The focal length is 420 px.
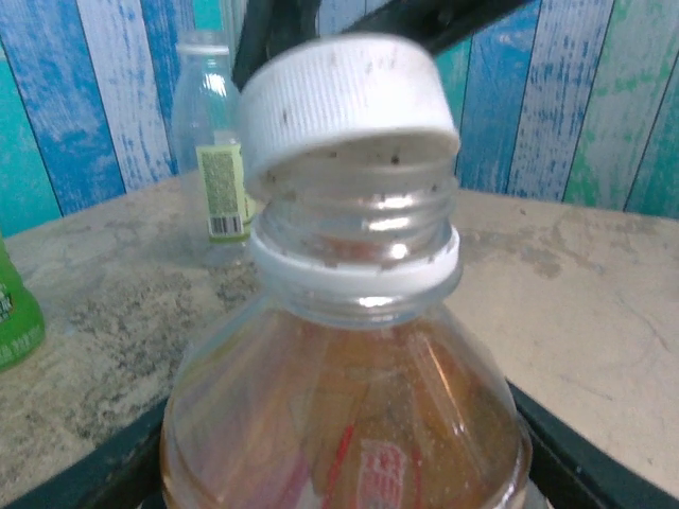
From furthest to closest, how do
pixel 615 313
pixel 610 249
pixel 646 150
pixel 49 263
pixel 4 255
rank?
pixel 646 150
pixel 610 249
pixel 49 263
pixel 615 313
pixel 4 255

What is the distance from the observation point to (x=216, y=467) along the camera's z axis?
6.0 centimetres

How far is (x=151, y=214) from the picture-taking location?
50.6cm

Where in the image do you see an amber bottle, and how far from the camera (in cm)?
(361, 228), 6.2 cm

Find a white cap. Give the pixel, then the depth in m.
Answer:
(346,101), 0.058 m

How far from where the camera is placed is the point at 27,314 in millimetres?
274

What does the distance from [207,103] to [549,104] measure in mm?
472

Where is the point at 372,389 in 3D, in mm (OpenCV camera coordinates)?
(5, 21, 64)

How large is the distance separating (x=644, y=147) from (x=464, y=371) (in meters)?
0.630

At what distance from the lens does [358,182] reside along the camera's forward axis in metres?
0.060

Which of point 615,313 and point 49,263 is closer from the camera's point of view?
point 615,313

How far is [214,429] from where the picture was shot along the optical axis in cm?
6.3

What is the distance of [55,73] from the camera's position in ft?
1.572

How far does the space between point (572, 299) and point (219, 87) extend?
340 millimetres

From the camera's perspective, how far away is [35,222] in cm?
48.6

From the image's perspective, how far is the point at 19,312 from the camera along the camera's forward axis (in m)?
0.269

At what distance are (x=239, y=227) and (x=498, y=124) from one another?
17.09 inches

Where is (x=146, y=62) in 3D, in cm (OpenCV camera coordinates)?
(-27.7, -27.5, 58.5)

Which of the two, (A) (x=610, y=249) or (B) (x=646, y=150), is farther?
(B) (x=646, y=150)
